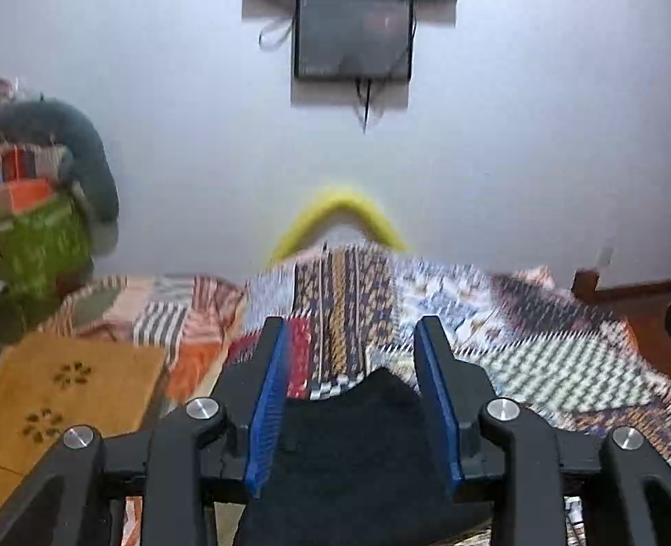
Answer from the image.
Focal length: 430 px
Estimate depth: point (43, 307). 117.4 cm
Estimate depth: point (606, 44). 130.9 cm
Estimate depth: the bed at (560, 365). 59.0 cm
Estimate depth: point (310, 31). 122.4 cm
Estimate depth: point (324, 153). 146.9 cm
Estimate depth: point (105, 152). 140.3 cm
